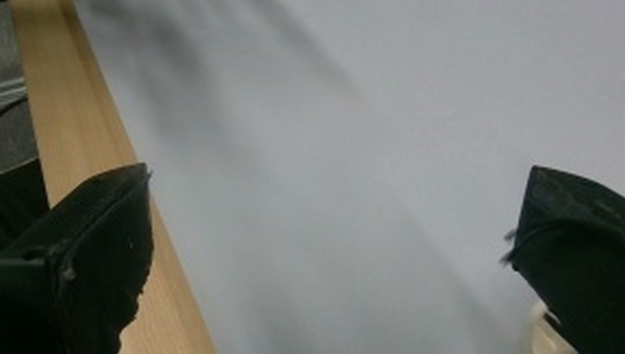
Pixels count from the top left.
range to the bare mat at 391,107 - 0.297 m
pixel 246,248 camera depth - 0.231 m
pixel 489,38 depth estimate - 0.345 m
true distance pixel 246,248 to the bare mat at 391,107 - 0.131 m
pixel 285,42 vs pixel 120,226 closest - Pixel 120,226
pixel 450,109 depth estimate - 0.297 m
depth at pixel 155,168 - 0.260 m
